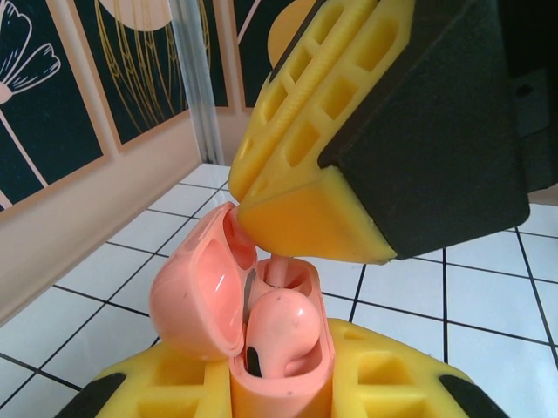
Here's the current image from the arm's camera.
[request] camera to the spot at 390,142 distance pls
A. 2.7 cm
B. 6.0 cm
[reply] B
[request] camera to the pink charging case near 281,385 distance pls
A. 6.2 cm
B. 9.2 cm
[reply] A
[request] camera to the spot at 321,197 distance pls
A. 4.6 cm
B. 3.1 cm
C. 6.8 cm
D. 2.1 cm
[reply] C
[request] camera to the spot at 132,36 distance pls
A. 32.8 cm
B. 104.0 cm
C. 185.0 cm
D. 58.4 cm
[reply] D
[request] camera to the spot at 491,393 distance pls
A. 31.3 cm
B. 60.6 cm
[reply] A
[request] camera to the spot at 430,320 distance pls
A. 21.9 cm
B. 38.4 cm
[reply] B
